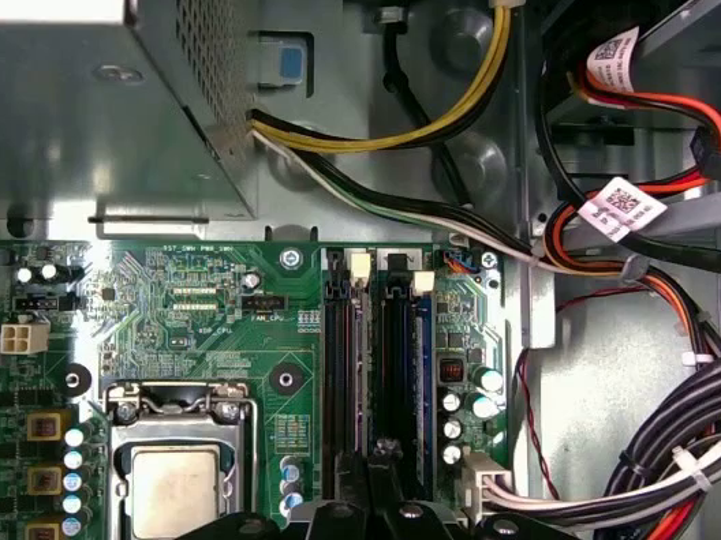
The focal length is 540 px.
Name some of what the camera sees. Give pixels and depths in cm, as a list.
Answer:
- bare processor [178, 488]: 18.1 cm
- ram [363, 393]: 18.9 cm

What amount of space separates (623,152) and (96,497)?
233 millimetres

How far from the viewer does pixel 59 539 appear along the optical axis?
0.573ft

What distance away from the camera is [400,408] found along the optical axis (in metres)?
0.185

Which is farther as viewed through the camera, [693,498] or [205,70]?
[693,498]

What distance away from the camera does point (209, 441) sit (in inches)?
7.25

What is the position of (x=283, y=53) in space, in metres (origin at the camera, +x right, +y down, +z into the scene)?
(-0.030, -0.084, 0.208)

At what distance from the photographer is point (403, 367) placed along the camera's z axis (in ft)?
0.606

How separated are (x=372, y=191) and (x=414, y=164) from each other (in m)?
0.027

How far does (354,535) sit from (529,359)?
0.140 m

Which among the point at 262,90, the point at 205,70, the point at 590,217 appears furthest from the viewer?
the point at 262,90

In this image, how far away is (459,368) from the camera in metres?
0.193

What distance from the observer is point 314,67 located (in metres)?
0.210

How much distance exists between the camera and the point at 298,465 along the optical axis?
0.191 metres

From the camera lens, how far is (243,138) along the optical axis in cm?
15.7

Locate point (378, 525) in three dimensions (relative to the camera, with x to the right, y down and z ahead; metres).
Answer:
(0.003, 0.049, 0.104)

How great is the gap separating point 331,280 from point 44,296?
10.1 cm

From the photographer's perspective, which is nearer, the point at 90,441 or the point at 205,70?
the point at 205,70
